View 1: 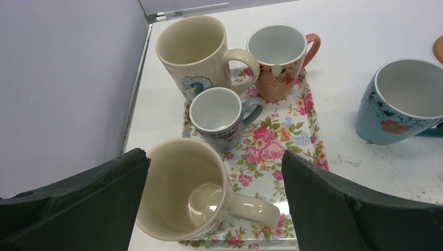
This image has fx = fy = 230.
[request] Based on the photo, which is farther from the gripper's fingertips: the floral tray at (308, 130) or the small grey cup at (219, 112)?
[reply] floral tray
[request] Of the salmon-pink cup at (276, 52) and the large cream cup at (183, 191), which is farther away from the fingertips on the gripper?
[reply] salmon-pink cup
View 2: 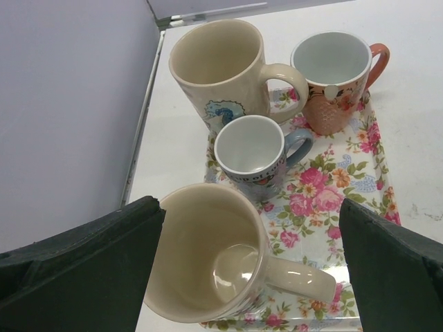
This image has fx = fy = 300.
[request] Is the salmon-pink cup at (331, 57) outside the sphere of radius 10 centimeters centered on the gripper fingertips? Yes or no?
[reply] Yes
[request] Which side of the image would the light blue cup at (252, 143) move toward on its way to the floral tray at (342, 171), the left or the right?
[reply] right
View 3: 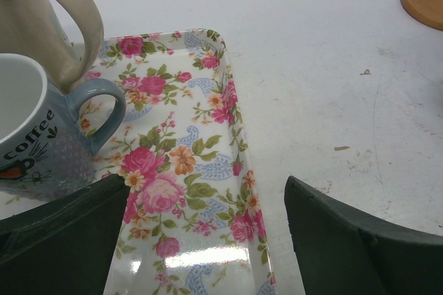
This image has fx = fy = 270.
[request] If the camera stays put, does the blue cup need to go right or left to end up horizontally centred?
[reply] right
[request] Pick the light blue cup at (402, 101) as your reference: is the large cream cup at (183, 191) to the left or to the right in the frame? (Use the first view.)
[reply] left
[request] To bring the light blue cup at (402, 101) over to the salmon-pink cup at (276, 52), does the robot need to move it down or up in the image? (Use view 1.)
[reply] up
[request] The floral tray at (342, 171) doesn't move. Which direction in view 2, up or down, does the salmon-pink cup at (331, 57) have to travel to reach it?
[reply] down
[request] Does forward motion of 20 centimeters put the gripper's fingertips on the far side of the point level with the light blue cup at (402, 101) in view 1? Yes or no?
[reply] Yes
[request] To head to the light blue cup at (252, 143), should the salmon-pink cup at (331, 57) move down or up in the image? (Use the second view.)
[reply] down
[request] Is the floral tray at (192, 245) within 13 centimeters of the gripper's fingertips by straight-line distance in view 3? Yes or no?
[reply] Yes
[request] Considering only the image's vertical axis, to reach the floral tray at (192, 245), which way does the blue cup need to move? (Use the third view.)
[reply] down
